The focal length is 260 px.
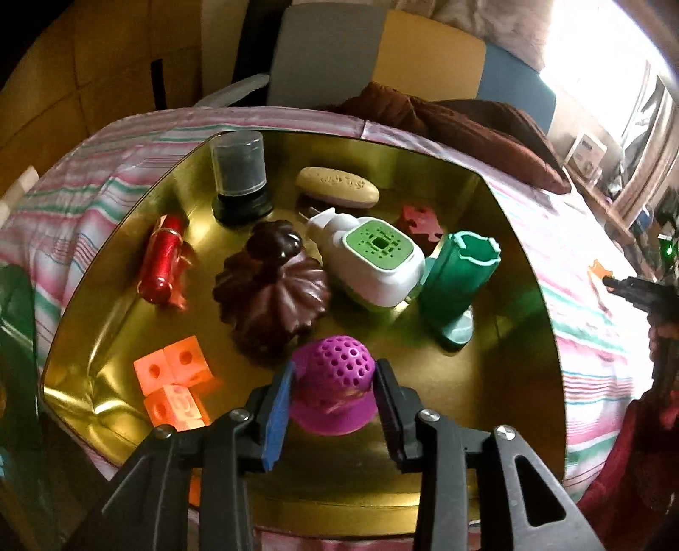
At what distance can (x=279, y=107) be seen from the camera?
39.0 centimetres

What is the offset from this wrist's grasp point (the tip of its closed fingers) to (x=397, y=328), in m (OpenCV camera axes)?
(0.042, -0.014, 0.038)

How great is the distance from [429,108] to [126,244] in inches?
20.66

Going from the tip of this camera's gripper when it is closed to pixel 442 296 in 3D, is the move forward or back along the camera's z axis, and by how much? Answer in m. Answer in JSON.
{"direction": "forward", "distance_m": 0.026}

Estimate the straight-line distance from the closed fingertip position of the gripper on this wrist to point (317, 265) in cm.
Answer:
5.6

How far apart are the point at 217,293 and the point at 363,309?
9.3 cm

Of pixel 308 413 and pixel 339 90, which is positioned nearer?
pixel 308 413

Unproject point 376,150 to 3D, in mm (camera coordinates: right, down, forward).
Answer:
(40, -140, 221)

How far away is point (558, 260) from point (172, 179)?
1.512 ft

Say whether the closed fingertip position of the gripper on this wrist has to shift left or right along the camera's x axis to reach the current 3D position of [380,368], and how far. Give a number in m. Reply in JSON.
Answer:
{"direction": "right", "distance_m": 0.020}

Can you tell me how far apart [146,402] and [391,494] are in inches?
5.40

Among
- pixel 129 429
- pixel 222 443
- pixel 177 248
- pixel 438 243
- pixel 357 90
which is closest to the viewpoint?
pixel 222 443

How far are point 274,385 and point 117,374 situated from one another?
0.124 metres

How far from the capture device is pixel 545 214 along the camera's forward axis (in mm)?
339

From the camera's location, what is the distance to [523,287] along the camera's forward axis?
146 mm

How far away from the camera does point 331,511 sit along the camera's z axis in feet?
0.338

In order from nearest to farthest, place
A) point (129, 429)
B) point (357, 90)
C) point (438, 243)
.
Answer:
1. point (129, 429)
2. point (438, 243)
3. point (357, 90)

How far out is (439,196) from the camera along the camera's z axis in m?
0.246

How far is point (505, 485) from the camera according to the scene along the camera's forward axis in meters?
0.045

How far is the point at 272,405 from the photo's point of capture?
0.278ft

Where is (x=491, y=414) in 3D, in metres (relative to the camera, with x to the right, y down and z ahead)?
(0.103, 0.078, 0.138)

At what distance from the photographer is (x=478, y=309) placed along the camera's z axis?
0.183 metres

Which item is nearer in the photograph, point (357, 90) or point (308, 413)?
point (308, 413)

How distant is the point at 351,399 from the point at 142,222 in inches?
7.12

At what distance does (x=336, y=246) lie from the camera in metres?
0.146

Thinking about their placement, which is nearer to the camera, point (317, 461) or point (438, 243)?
point (317, 461)

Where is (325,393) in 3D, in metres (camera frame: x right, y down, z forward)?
(-0.004, 0.043, 0.110)
